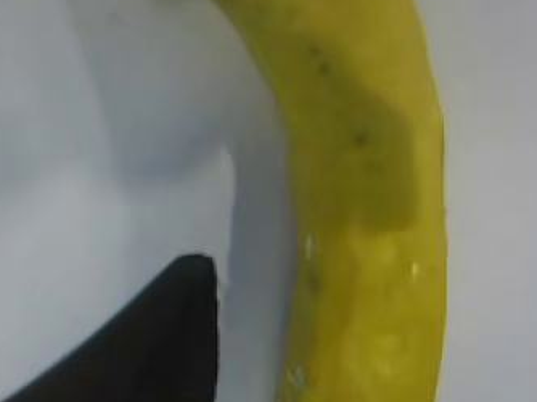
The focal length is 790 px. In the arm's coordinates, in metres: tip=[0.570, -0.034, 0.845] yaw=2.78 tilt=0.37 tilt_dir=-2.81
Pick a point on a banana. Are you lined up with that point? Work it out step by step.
Banana: at (341, 111)
Where the gripper would land: (338, 244)
Gap right in the image ~ 0.001 m
Gap up in the image ~ 0.026 m
Image right, in the arm's axes = (cos(yaw), sin(yaw)) = (cos(2.78), sin(2.78)) = (-0.935, 0.354)
Image up, in the arm's axes = (-sin(yaw), cos(yaw)) = (-0.354, -0.935)
Move = gap right * image right + gap up * image up = 0.001 * (-0.935, 0.354) + 0.026 * (-0.354, -0.935) = (-0.010, -0.024) m
New position = tip + move = (0.570, -0.034) + (-0.010, -0.024) = (0.560, -0.058) m
Length of the move = sqrt((-0.010)**2 + (-0.024)**2) = 0.026 m
Lined up (within 0.02 m)? 0.026 >= 0.02, so no
